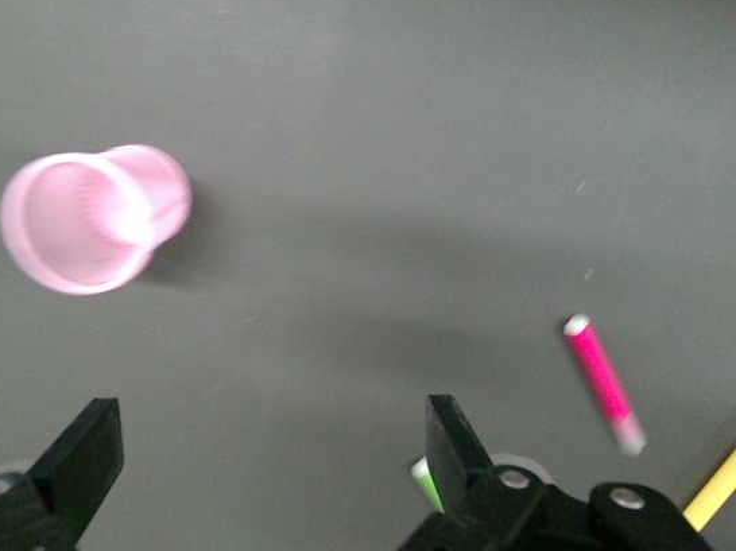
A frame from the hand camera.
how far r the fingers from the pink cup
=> 30.1 centimeters
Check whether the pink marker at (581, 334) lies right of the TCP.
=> yes
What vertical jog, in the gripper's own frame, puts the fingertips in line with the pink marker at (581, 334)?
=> down by 4.1 centimeters
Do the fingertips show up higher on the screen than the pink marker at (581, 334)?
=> no
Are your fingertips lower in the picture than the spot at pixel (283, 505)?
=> no
